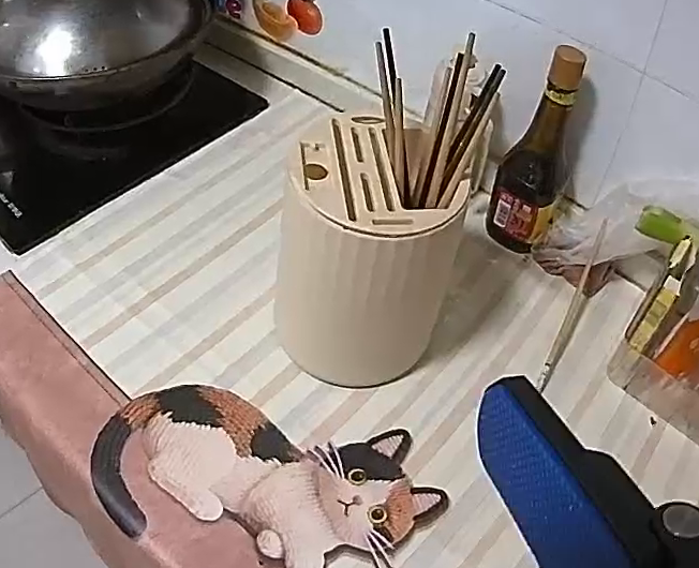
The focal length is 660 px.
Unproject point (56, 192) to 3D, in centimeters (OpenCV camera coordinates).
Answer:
(-34.6, -10.5, 71.8)

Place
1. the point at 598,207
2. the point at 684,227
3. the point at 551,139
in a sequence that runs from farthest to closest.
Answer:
the point at 598,207, the point at 551,139, the point at 684,227

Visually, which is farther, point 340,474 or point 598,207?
point 598,207

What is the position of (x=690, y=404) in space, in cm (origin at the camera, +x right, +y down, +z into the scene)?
(34.1, 12.6, 58.1)

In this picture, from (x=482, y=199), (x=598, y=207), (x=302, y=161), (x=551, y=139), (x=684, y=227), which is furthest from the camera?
(x=482, y=199)

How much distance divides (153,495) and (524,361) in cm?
37.3

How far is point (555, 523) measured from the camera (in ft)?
0.322

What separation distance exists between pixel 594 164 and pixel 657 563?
26.52 inches

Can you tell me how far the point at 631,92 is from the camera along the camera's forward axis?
0.609 metres

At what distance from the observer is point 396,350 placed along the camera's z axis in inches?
22.53

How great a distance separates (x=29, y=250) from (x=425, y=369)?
0.441 m

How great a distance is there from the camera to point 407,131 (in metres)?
0.532

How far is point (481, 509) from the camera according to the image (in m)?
0.544

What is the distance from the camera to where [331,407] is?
593 millimetres

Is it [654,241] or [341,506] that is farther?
[654,241]

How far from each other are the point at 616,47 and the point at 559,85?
78 mm

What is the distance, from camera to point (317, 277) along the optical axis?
50.5 cm

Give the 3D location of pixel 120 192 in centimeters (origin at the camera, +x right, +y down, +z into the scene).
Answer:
(-26.8, -10.6, 73.5)

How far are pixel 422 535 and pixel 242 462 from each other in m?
0.166

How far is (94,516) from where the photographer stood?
55.1cm

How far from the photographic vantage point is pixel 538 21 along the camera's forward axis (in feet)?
2.063

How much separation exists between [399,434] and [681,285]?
0.288m

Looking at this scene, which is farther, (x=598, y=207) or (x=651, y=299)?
(x=598, y=207)
